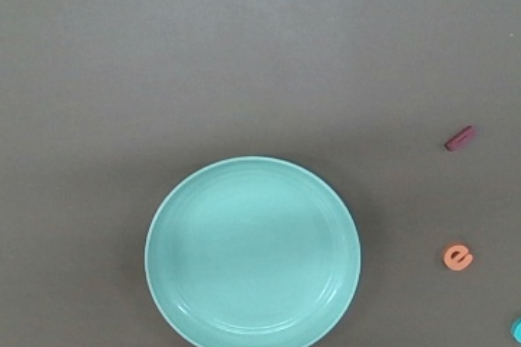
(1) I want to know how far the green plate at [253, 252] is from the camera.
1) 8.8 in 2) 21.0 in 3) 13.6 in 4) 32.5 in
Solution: 2
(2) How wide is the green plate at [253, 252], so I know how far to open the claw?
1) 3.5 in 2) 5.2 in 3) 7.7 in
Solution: 3
